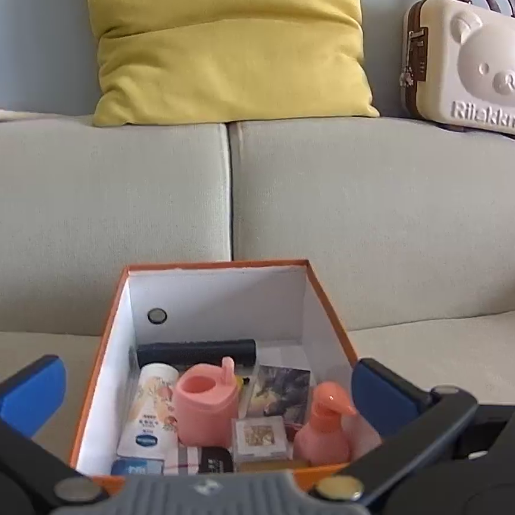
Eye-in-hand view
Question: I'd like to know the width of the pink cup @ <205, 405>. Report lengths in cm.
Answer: 5.7 cm

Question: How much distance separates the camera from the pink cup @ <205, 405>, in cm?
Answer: 37.1 cm

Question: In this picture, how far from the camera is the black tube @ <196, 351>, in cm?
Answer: 48.2 cm

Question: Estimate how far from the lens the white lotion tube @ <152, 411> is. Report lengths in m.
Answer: 0.430 m

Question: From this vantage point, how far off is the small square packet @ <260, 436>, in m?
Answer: 0.348 m

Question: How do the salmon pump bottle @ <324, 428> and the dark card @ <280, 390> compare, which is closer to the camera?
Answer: the salmon pump bottle

